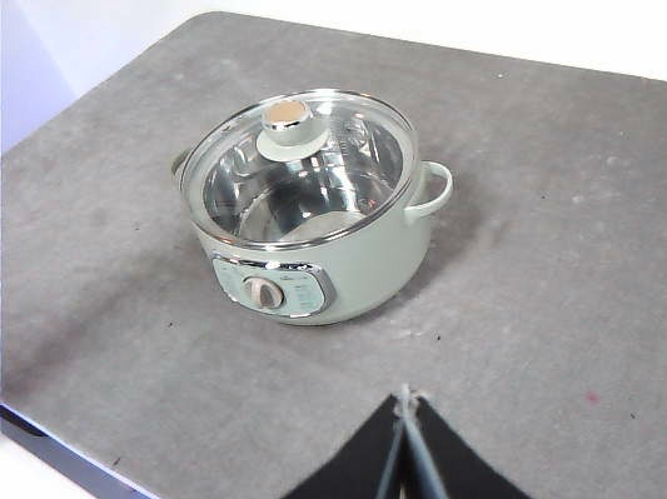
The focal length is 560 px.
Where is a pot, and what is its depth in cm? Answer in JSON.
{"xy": [307, 199], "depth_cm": 65.3}
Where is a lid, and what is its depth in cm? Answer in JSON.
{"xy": [315, 146], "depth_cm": 52.1}
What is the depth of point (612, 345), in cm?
54.7
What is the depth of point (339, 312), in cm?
55.7
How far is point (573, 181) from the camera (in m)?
0.687
